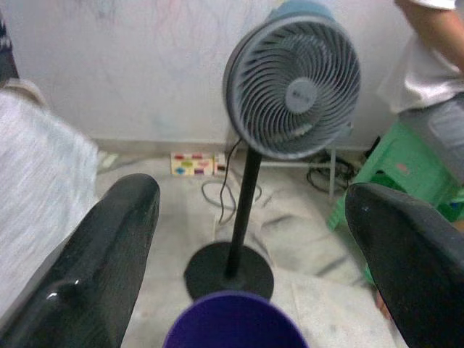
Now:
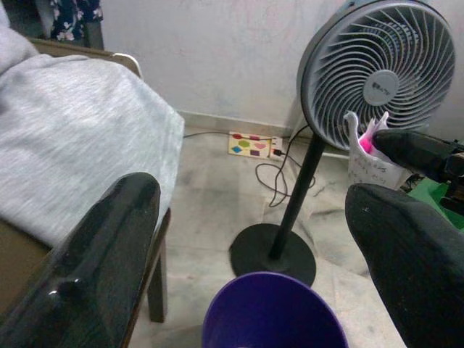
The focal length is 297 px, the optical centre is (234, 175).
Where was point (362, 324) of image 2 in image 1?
[324, 325]
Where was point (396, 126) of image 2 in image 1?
[321, 130]
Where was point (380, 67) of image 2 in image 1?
[297, 77]
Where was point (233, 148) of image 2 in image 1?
[176, 170]
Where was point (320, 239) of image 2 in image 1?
[274, 248]
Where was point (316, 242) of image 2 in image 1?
[270, 252]
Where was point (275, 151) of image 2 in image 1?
[218, 167]
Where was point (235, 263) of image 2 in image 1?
[191, 288]
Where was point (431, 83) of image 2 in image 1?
[344, 88]
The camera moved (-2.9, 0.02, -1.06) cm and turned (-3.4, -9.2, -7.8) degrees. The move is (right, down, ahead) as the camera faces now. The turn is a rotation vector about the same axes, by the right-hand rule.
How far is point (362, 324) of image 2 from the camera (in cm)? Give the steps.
In image 1: (324, 325)
Lens distortion: small
Corrected for the turn = (324, 325) rotated by (3.4, 9.2, 7.8) degrees = (354, 326)
Parallax in x = 354 − 362 = -8 px, too small to triangulate
Depth by eye ≈ 87.2 cm
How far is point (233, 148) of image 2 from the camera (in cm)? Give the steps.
In image 1: (176, 170)
Lens distortion: small
Corrected for the turn = (176, 170) rotated by (3.4, 9.2, 7.8) degrees = (227, 148)
Parallax in x = 227 − 233 = -6 px, too small to triangulate
Depth by eye ≈ 139.8 cm
